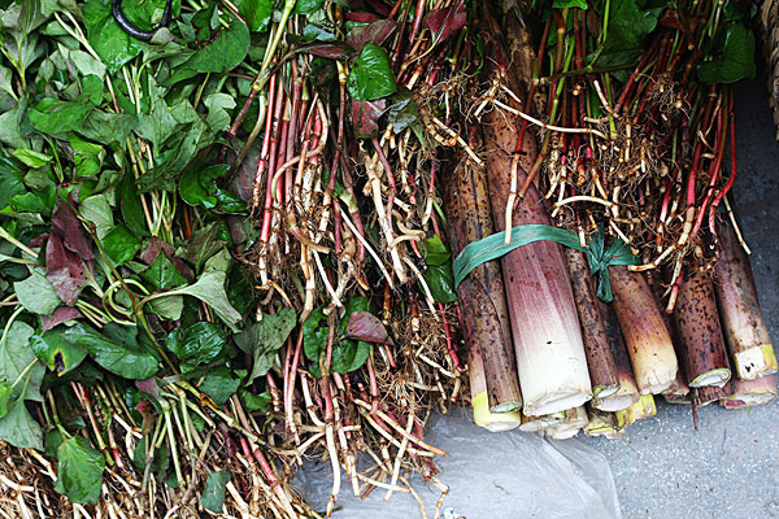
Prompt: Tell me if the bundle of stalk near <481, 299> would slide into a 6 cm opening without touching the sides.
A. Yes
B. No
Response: A

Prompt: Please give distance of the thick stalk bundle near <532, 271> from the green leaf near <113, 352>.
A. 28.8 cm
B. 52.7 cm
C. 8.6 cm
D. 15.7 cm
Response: A

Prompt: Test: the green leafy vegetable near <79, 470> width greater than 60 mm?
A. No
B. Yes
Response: A

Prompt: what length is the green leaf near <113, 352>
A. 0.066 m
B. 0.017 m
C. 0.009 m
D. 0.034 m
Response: A

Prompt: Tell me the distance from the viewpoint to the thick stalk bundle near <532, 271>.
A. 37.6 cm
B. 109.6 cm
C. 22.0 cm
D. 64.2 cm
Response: D

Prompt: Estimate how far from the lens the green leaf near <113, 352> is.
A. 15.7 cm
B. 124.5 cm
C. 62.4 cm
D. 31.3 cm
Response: C

